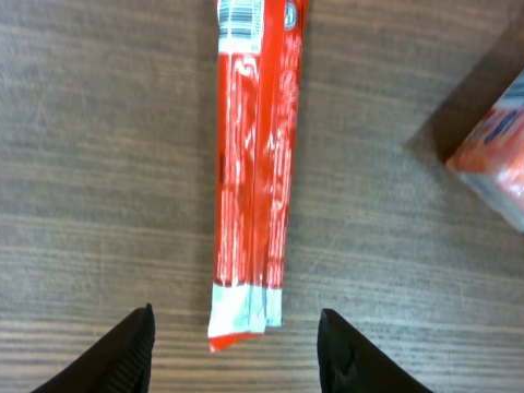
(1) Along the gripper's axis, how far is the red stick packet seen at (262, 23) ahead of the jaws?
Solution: Approximately 5.1 centimetres.
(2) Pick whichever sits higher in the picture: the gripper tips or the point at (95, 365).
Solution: The gripper tips.
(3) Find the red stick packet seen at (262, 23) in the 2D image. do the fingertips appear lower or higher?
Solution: Lower.
